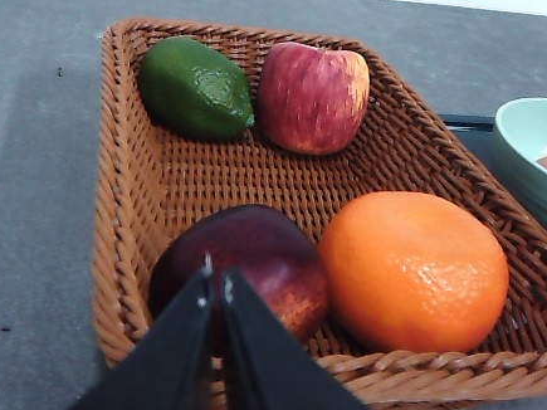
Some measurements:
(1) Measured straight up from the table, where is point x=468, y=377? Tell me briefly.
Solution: Measured up from the table, point x=468, y=377 is at 6.3 cm.
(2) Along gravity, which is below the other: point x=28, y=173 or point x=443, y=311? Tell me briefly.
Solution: The one that's lower is point x=28, y=173.
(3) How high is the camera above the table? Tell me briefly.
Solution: The lens's height over the table is 20.9 cm.
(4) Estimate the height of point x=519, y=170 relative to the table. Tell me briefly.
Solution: Point x=519, y=170 is 5.1 cm above the table.
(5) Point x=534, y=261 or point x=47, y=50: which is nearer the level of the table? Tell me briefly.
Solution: The one that's lower is point x=47, y=50.
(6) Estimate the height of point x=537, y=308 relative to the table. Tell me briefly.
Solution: Relative to the table, the height of point x=537, y=308 is 4.8 cm.
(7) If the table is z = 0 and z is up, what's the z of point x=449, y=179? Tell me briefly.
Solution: Point x=449, y=179 is 5.2 cm above the table.
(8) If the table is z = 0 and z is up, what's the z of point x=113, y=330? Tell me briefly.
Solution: Relative to the table, the height of point x=113, y=330 is 6.5 cm.
